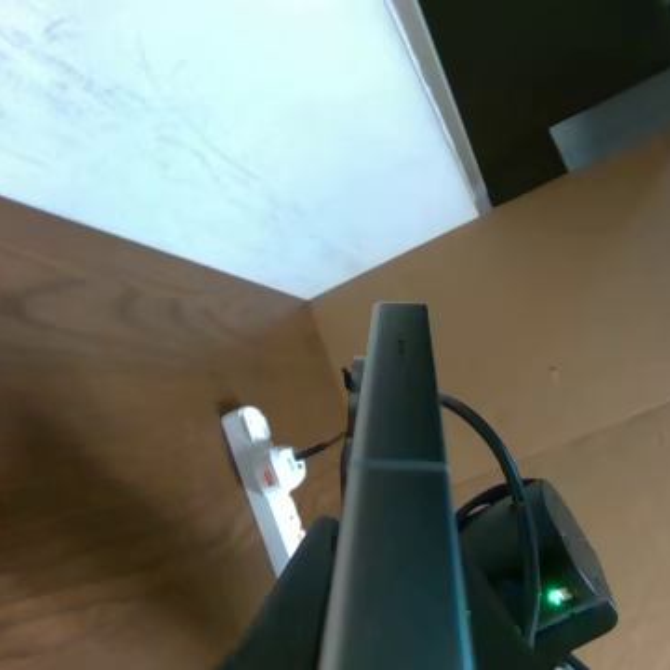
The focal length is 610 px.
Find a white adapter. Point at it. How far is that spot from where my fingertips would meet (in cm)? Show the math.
Where the fingertips would meet: pixel (382, 549), depth: about 9.5 cm
White adapter: pixel (268, 466), depth: about 65.1 cm
Forward = object depth - fingertip depth = 65.1 - 9.5 = 55.6 cm
Right of the fingertips: about -12.8 cm
Down from the fingertips: about 10.7 cm
Straight-line distance = sqrt(forward^2 + right^2 + down^2) = sqrt(55.6^2 + (-12.8)^2 + 10.7^2) = 58.0 cm
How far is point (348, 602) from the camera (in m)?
0.060
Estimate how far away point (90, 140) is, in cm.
48.1
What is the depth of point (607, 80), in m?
0.942
